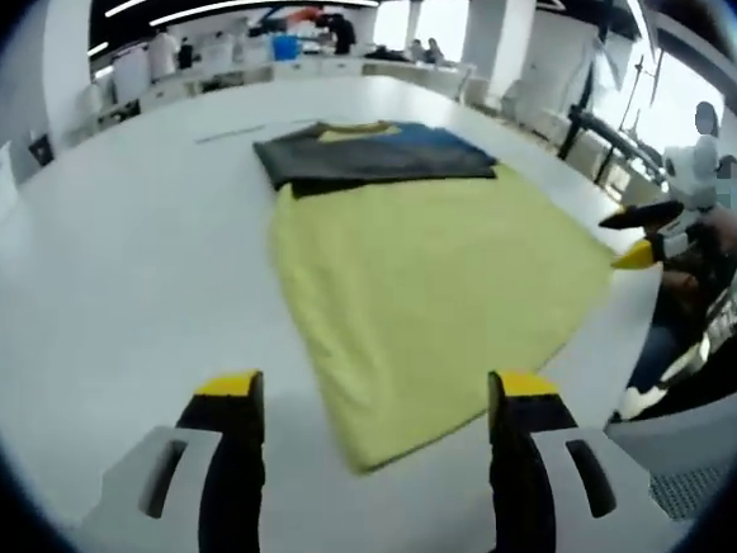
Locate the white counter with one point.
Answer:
(124, 254)

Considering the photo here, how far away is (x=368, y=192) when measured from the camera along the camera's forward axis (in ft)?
0.840

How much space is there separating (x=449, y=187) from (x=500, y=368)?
0.693 feet

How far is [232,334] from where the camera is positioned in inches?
5.81

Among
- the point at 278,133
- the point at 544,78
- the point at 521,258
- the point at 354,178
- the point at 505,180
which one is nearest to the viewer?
the point at 521,258

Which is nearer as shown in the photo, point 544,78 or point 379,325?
point 379,325

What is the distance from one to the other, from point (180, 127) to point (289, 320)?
0.550 metres

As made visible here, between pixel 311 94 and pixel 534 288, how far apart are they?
67.1 cm

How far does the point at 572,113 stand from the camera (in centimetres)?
53.3

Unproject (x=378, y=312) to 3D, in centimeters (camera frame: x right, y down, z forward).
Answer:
(0.6, 2.3, 16.8)

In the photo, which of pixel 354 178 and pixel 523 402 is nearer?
pixel 523 402

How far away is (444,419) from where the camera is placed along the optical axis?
126 millimetres

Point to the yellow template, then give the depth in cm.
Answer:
(447, 305), 17.7 cm

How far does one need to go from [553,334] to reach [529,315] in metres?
0.026

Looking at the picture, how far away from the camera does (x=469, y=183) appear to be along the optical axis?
29.9 cm

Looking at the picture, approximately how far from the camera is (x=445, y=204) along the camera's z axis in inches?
10.16

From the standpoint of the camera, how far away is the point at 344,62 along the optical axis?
1.802 meters

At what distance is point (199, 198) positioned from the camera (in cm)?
23.6

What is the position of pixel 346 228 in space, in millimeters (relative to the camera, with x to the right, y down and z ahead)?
(-18, -38, 216)
